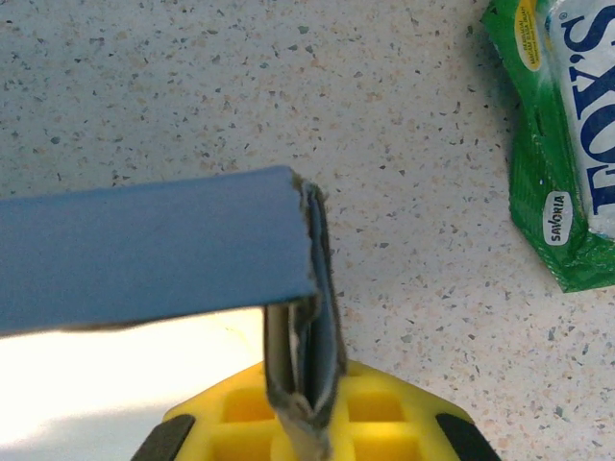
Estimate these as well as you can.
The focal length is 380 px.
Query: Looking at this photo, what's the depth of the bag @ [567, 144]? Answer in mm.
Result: 146mm.
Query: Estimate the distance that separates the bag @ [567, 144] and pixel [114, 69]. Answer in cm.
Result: 18.3cm.
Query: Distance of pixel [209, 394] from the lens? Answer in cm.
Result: 7.0cm.
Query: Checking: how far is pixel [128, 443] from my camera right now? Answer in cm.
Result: 14.4cm.
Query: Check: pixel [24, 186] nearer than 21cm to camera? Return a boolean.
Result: True
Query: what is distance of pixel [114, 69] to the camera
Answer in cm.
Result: 15.1cm.
